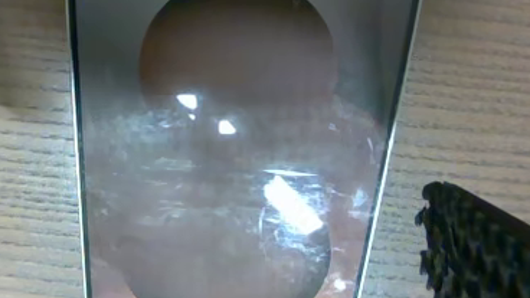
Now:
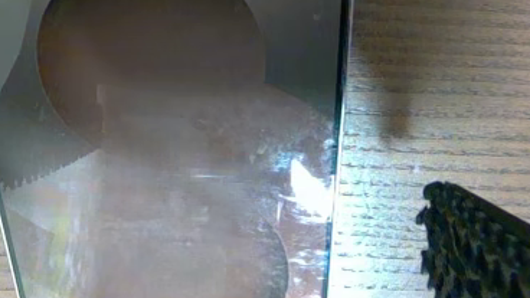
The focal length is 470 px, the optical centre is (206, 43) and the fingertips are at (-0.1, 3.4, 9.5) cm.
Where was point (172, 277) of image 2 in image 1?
[226, 260]
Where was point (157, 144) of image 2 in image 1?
[231, 141]
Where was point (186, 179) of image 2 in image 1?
[252, 172]
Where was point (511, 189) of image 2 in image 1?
[521, 197]
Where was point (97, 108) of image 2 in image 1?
[184, 107]
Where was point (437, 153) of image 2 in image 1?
[463, 163]
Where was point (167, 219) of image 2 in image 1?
[229, 207]
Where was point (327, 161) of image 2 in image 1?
[376, 165]
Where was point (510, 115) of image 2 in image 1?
[525, 134]
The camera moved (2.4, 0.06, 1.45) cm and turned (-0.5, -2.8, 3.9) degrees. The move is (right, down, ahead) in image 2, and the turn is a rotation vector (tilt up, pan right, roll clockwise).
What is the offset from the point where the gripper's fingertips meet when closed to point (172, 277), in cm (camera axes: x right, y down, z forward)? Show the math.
In image 1: (226, 260)
Lens distortion: small
Without the rotation = (226, 260) rotated by (0.5, 2.8, -3.9) degrees = (264, 253)
Shift in x = 264 - 172 = 92 px
Pixels from centre = 264 - 206 = 58 px
Depth = (focal length * move right - pixels from centre * move ahead) / shift = (470 * 2.4 - 58 * 1.45) / 92 = (1128 - 84.1) / 92 = 1043.9 / 92 = 11.3 cm
Right of the camera = (x - centre x) * depth / focal length = (172 - 206) * 11.3 / 470 = -0.8 cm
Down from the camera = (y - centre y) * depth / focal length = (277 - 43) * 11.3 / 470 = 5.6 cm
From the fingertips = (right, down, depth) - fingertips = (-0.8, 5.6, 11.3) - (-0.1, 3.4, 9.5) = (-0.7, 2.2, 1.8) cm
Between the fingers? no
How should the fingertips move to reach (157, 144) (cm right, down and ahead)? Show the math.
In image 1: (231, 141)
Lens distortion: small
Without the rotation = (231, 141) rotated by (0.5, 2.8, -3.9) degrees = (261, 134)
Shift in x = 261 - 157 = 104 px
Pixels from centre = 261 - 206 = 55 px
Depth = (focal length * move right - pixels from centre * move ahead) / shift = (470 * 2.4 - 55 * 1.45) / 104 = (1128 - 79.75) / 104 = 1048.25 / 104 = 10.1 cm
Right of the camera = (x - centre x) * depth / focal length = (157 - 206) * 10.1 / 470 = -1.1 cm
Down from the camera = (y - centre y) * depth / focal length = (144 - 43) * 10.1 / 470 = 2.2 cm
From the fingertips = (right, down, depth) - fingertips = (-1.1, 2.2, 10.1) - (-0.1, 3.4, 9.5) = (-1.0, -1.2, 0.6) cm
Between the fingers? maybe
